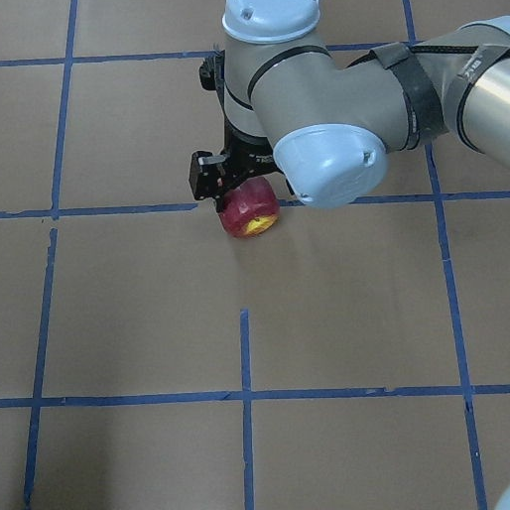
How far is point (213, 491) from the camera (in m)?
0.746
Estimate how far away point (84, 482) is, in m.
0.757
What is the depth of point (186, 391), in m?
0.791
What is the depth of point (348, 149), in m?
0.497
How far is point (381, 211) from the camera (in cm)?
86.9
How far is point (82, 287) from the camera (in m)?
0.853
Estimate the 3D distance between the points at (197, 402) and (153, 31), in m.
0.531
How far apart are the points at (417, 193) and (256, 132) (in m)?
0.311
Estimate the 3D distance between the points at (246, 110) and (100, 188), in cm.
33.7
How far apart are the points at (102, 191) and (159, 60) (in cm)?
21.6
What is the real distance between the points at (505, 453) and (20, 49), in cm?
82.0
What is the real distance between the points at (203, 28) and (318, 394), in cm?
53.8
